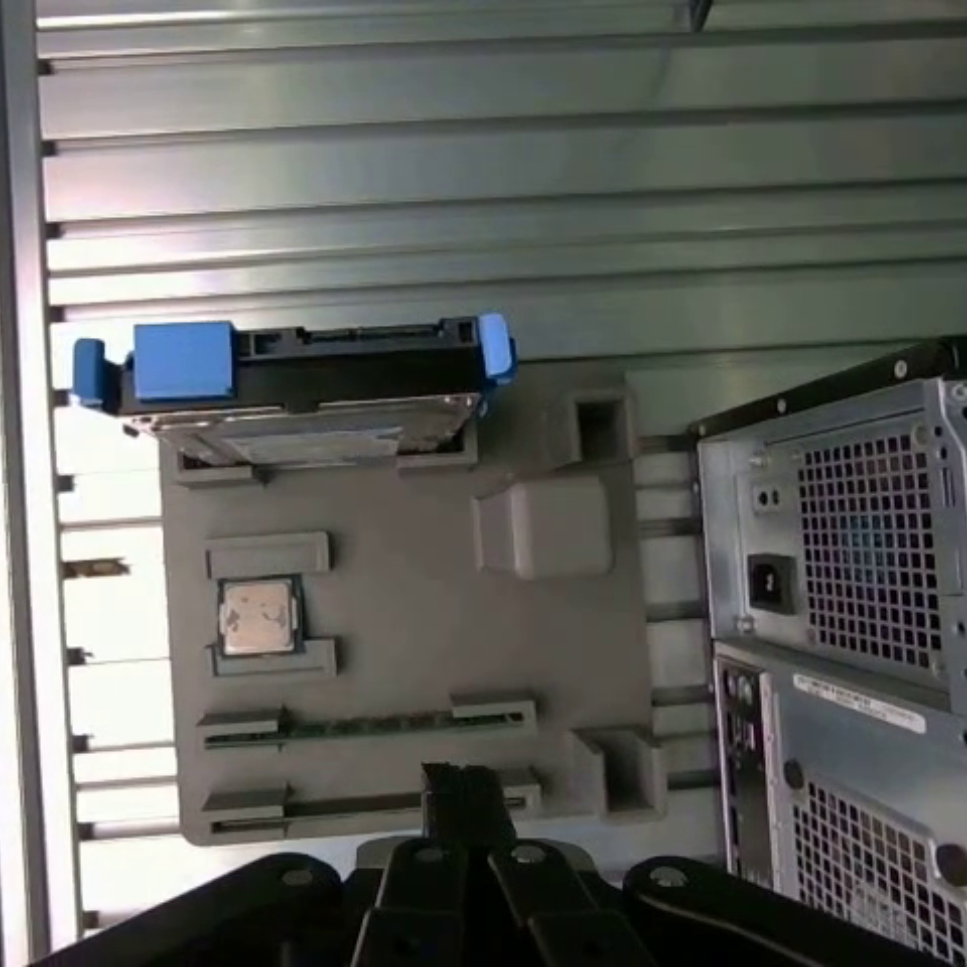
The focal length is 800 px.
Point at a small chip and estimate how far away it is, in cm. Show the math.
Pixel: (258, 609)
Endpoints: (220, 617), (297, 617)
Apparent size = 297 - 220 = 77 px
Actual size ≈ 3.4 cm
Depth = focal length · actual size / apparent size = 800 · 3.4 / 77 = 35.3 cm
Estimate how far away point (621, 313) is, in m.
0.382
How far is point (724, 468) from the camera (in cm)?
36.9
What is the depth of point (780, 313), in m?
0.386
